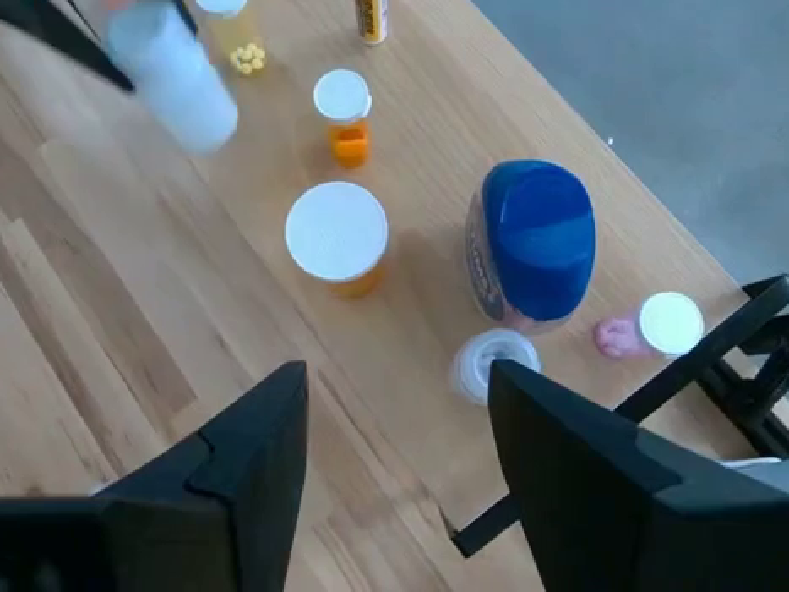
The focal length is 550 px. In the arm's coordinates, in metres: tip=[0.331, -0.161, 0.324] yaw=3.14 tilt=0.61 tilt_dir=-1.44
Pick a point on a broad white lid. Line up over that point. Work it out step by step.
Broad white lid: at (669, 318)
Spot straight below the gripper: (409, 409)
Gap right in the picture ~ 0.109 m
Gap up in the picture ~ 0.035 m
Picture right, in the arm's axes = (cos(yaw), sin(yaw)) = (cos(3.14), sin(3.14)) = (-1.000, 0.002)
Picture up, in the arm's axes = (-sin(yaw), cos(yaw)) = (-0.002, -1.000)
Move = gap right * picture right + gap up * picture up = 0.109 * (-1.000, 0.002) + 0.035 * (-0.002, -1.000) = (-0.109, -0.035) m
New position = tip + move = (0.331, -0.161) + (-0.109, -0.035) = (0.222, -0.196) m
Distance to move = sqrt((-0.109)**2 + (-0.035)**2) = 0.114 m
Lined up already (within 0.02 m)? 0.114 >= 0.02, so no
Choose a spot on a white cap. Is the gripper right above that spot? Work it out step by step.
White cap: at (335, 225)
Spot straight below the gripper: (409, 409)
Gap right in the picture ~ -0.031 m
Gap up in the picture ~ 0.077 m
Picture right, in the arm's axes = (cos(yaw), sin(yaw)) = (cos(3.14), sin(3.14)) = (-1.000, 0.002)
Picture up, in the arm's axes = (-sin(yaw), cos(yaw)) = (-0.002, -1.000)
Move = gap right * picture right + gap up * picture up = -0.031 * (-1.000, 0.002) + 0.077 * (-0.002, -1.000) = (0.031, -0.077) m
New position = tip + move = (0.331, -0.161) + (0.031, -0.077) = (0.362, -0.238) m
Distance to move = sqrt(0.031**2 + (-0.077)**2) = 0.083 m
Lined up (within 0.02 m)? 0.083 >= 0.02, so no
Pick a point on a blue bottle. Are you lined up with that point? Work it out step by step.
Blue bottle: at (531, 230)
Spot straight below the gripper: (409, 409)
Gap right in the picture ~ 0.048 m
Gap up in the picture ~ 0.065 m
Picture right, in the arm's axes = (cos(yaw), sin(yaw)) = (cos(3.14), sin(3.14)) = (-1.000, 0.002)
Picture up, in the arm's axes = (-sin(yaw), cos(yaw)) = (-0.002, -1.000)
Move = gap right * picture right + gap up * picture up = 0.048 * (-1.000, 0.002) + 0.065 * (-0.002, -1.000) = (-0.048, -0.065) m
New position = tip + move = (0.331, -0.161) + (-0.048, -0.065) = (0.283, -0.226) m
Distance to move = sqrt((-0.048)**2 + (-0.065)**2) = 0.081 m
Lined up (within 0.02 m)? 0.081 >= 0.02, so no
